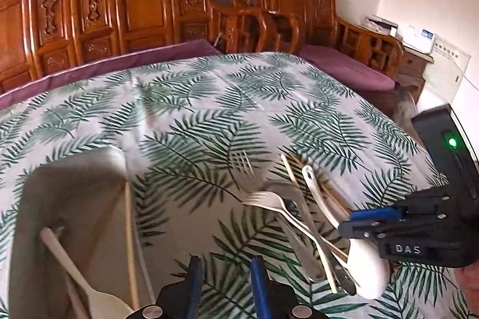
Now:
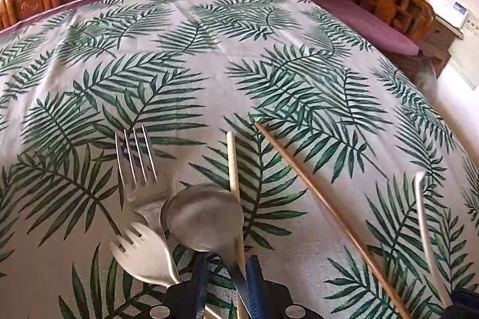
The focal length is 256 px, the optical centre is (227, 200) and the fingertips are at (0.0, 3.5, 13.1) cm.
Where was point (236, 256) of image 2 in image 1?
[303, 207]
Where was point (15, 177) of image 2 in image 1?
[154, 179]
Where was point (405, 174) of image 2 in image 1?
[382, 169]
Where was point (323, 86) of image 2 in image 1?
[326, 126]
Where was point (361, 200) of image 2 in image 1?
[358, 183]
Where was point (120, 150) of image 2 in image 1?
[227, 164]
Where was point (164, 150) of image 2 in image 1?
[253, 164]
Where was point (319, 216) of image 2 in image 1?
[339, 191]
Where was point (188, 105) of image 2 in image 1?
[256, 142]
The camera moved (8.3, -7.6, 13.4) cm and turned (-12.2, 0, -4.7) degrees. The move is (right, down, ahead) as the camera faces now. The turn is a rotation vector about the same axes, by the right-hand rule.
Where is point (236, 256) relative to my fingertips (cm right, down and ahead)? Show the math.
Match in image 1: (303, 207)
Lens distortion: small
Without the rotation = (303, 207) rotated by (12.2, 0, 4.7) degrees = (306, 158)
Parallax in y = 158 − 256 = -98 px
Pixels from centre = 158 − 200 = -42 px
Depth = (focal length × move down − pixels from centre × move ahead) ÷ parallax = (256 × (-7.6) − (-42) × 13.4) ÷ (-98) = (-1945.6 − (-562.8)) ÷ (-98) = -1382.8 ÷ (-98) = 14.1 cm
Right of the camera = (x − centre x) × depth ÷ focal length = (236 − 227) × 14.1 ÷ 256 = 0.5 cm
Down from the camera = (y − centre y) × depth ÷ focal length = (256 − 200) × 14.1 ÷ 256 = 3.1 cm
Offset = (right, down, depth) − fingertips = (0.5, 3.1, 14.1) − (0.0, 3.5, 13.1) = (0.5, -0.4, 1.0) cm
Between the fingers? maybe
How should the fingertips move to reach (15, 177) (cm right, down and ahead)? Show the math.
Match in image 1: (154, 179)
Lens distortion: too large to triangulate
Depth ≈ 14.9 cm
Right of the camera ≈ -16.6 cm
Down from the camera ≈ -1.8 cm
Offset = (right, down, depth) − fingertips = (-16.6, -1.8, 14.9) − (0.0, 3.5, 13.1) = (-16.6, -5.3, 1.8) cm
Between the fingers? no
